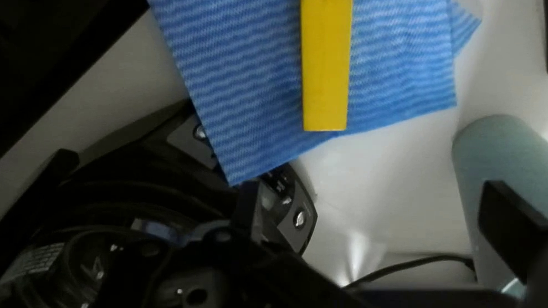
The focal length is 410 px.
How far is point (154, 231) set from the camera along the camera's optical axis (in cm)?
26.5

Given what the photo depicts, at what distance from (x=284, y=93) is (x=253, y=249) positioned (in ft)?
0.561

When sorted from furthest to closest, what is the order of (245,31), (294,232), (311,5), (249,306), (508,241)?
(294,232) → (245,31) → (311,5) → (508,241) → (249,306)

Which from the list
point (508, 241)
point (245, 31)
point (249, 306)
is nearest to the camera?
point (249, 306)

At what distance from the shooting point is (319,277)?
0.297 ft

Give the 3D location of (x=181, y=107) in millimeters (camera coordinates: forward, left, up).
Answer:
(266, 59, 30)

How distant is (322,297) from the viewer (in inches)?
3.32

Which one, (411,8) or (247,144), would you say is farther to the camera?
(247,144)

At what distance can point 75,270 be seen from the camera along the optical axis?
0.249 meters

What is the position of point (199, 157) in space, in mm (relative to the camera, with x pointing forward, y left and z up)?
(261, 47, -2)

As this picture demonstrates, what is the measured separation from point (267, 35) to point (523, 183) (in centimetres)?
16.5

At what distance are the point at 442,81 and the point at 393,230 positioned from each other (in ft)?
0.474

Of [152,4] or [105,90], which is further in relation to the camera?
[105,90]

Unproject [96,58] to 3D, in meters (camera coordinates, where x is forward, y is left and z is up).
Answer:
(0.270, 0.115, 0.062)

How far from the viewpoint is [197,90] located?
257mm

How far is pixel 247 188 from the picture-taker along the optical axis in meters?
0.150

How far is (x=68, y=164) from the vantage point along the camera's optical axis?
31.4 cm

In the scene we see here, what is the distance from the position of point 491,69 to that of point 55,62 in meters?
0.264

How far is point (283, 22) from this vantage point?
0.784ft

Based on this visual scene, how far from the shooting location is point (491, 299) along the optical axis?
9.0 centimetres

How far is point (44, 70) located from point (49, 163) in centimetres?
9.4

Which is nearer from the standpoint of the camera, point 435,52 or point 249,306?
point 249,306

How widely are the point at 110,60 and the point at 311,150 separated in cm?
14.9
